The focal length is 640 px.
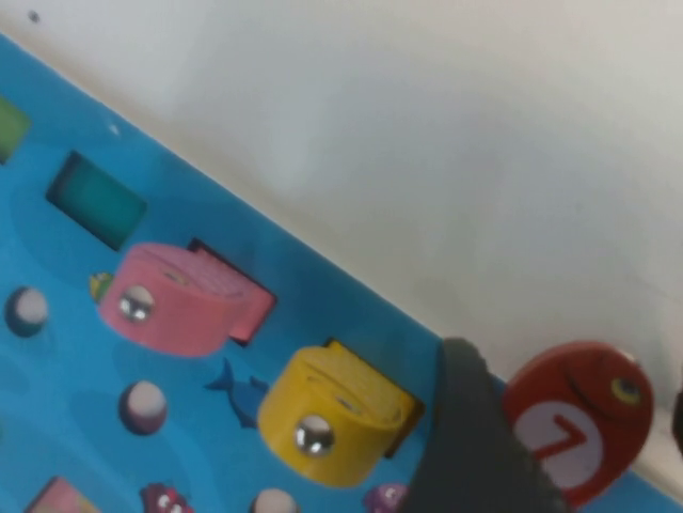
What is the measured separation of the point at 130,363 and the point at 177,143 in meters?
0.057

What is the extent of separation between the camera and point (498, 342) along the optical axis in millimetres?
142

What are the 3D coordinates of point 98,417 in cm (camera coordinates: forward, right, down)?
(16.1, -5.8, 3.8)

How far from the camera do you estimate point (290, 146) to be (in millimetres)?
159

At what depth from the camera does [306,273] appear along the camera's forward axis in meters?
0.147

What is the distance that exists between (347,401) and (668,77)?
0.095 m

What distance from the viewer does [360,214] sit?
0.153 meters

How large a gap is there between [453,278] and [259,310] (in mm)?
45

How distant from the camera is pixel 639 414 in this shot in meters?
0.126

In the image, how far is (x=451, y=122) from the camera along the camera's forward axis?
0.148 m

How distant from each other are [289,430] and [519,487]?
56 mm

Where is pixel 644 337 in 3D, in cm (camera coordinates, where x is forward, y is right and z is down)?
(13.5, 6.5, 1.5)

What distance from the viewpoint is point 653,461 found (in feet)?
0.435

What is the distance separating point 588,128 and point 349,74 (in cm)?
5.6

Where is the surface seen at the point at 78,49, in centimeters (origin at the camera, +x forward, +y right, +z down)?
(17.4, -6.8, -5.7)

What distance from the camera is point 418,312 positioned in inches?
5.77

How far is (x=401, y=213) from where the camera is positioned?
0.494 feet

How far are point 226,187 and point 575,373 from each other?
0.298 feet
